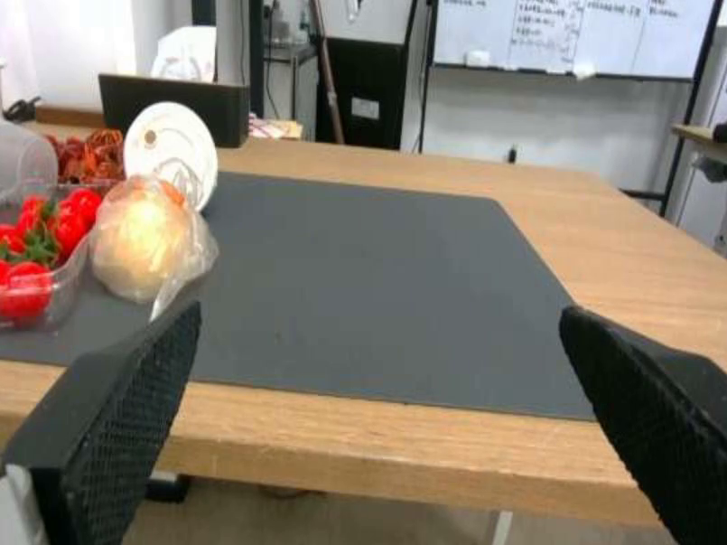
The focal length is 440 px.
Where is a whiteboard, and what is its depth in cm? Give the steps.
Position in the image: (584, 22)
Endpoints: (435, 24), (707, 24)
Apparent span = 707 - 435 = 272 px
True span ≈ 145.3 cm
Distance = focal length × true span / apparent span = 440 × 145.3 / 272 = 235.0 cm
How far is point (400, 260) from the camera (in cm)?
40.0
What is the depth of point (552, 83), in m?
2.715
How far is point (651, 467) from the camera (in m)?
0.089
